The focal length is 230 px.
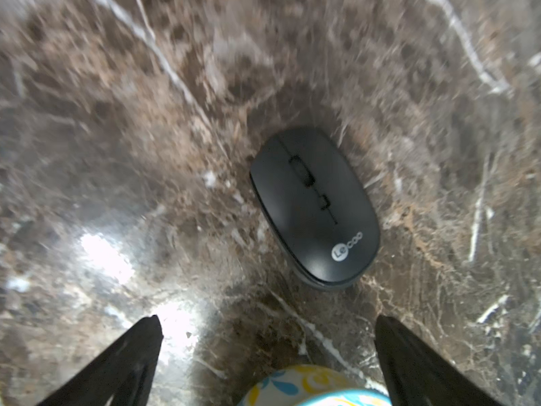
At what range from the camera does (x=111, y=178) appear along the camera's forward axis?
0.117 meters

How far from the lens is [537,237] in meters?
0.208

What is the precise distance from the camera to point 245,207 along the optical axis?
137 millimetres

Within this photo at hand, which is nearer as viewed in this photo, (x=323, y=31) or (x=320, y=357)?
(x=323, y=31)

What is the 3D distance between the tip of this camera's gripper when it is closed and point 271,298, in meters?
0.051

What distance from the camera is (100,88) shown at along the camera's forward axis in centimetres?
11.2

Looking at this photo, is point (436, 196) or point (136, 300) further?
point (436, 196)

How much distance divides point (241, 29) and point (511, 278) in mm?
286

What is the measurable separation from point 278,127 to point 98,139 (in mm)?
96

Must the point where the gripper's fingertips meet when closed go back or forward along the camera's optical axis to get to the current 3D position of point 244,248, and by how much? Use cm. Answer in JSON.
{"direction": "forward", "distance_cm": 4.2}

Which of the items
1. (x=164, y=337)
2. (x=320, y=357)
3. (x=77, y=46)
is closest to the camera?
(x=77, y=46)

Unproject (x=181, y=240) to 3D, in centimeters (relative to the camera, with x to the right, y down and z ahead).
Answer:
(-5.1, 2.0, 12.9)

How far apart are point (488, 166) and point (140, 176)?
0.833 ft

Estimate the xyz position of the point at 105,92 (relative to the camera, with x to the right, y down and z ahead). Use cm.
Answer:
(-8.4, -5.2, 11.3)

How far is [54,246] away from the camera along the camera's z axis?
0.374 feet

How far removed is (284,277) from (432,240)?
12.1cm

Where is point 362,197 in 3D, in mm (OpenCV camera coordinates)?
(55, -4, 137)

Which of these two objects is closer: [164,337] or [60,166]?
[60,166]

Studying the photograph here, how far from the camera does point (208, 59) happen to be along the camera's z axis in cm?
12.3

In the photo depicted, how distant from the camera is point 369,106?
0.498 ft

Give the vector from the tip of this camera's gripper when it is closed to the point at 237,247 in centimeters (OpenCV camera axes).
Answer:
(-1.9, -2.3, 4.1)

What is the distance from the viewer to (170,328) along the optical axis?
13.2 centimetres

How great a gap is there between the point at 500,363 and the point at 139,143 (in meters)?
0.335

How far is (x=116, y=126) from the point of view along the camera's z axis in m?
0.115

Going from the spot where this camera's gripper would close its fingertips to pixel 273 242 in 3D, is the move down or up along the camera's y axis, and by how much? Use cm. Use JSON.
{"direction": "up", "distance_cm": 2.5}

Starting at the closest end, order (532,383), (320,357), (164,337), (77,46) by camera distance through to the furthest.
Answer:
(77,46) < (164,337) < (320,357) < (532,383)

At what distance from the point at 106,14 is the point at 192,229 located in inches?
4.33
